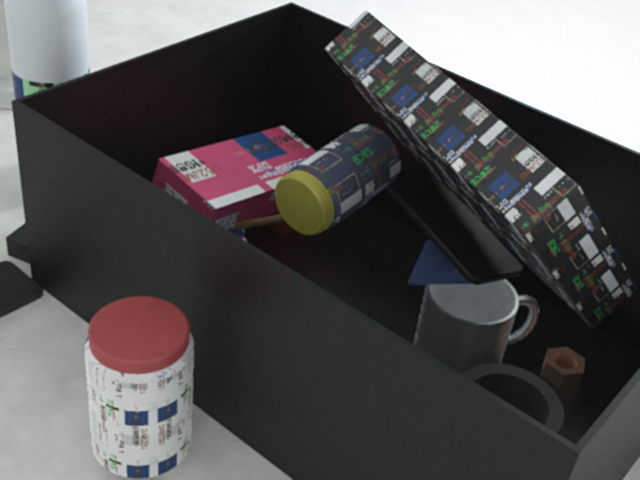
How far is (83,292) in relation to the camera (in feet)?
3.038

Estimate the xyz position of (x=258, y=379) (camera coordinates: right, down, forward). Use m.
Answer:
(-0.053, 0.120, 0.783)

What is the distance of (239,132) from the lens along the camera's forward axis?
1.153 m

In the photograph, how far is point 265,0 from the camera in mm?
1684

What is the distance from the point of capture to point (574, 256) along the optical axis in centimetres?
70.6

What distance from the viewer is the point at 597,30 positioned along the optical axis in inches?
68.02

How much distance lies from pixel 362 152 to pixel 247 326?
20.5 cm

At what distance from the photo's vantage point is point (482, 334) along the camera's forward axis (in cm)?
86.9

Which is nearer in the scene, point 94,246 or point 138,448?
point 138,448

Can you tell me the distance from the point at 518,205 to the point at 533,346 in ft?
1.175

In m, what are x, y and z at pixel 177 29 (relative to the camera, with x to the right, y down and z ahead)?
(-0.241, -0.356, 1.545)

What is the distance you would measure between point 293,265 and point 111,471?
0.348 meters

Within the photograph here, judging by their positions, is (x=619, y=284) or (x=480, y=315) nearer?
(x=619, y=284)

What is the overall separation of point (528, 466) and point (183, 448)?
0.324 metres

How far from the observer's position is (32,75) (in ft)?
3.366

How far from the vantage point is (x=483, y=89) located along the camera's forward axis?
3.239 feet
